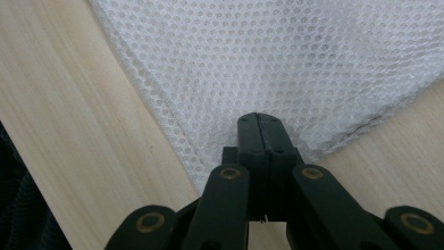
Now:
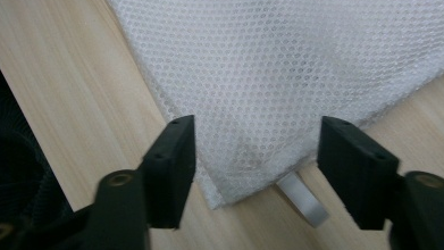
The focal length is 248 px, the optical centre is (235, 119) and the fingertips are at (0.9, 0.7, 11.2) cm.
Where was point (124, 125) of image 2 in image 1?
[114, 120]
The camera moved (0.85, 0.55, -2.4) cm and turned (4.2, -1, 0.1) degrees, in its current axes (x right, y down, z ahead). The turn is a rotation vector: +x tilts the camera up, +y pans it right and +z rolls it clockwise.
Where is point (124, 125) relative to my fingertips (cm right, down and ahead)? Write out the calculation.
In image 1: (114, 120)
Lens distortion: small
Corrected for the turn = (114, 120) rotated by (-4.2, 1, -0.1) degrees = (119, 138)
Shift in y = 138 - 125 = 13 px
Pixels from centre = 138 - 119 = 19 px
Depth = (focal length × move down - pixels from centre × move ahead) / shift = (248 × 0.55 - 19 × (-2.4)) / 13 = (136.4 - (-45.6)) / 13 = 182 / 13 = 14.0 cm
Right of the camera = (x - centre x) × depth / focal length = (124 - 235) × 14.0 / 248 = -6.3 cm
Down from the camera = (y - centre y) × depth / focal length = (125 - 119) × 14.0 / 248 = 0.3 cm
Offset = (right, down, depth) - fingertips = (-6.3, 0.3, 14.0) - (0.9, 0.7, 11.2) = (-7.2, -0.4, 2.8) cm
Between the fingers? no
